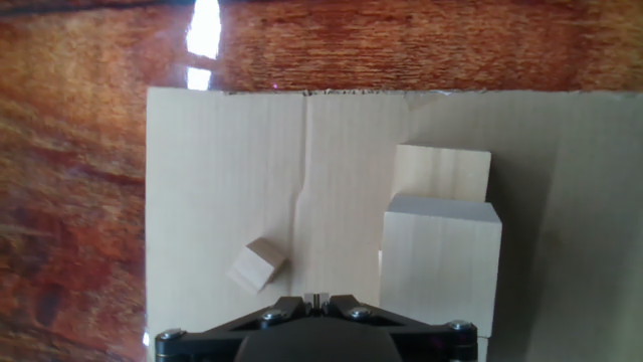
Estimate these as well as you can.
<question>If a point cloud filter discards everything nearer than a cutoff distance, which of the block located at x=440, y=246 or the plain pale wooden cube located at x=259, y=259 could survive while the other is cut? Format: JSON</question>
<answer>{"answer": "the plain pale wooden cube"}</answer>
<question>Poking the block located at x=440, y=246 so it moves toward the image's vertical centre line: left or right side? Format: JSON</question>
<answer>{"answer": "right"}</answer>
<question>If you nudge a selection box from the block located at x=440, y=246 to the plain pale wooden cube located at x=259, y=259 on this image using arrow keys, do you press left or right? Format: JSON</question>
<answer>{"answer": "left"}</answer>
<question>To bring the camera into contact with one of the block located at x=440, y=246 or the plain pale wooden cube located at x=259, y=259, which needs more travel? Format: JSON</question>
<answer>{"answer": "the plain pale wooden cube"}</answer>
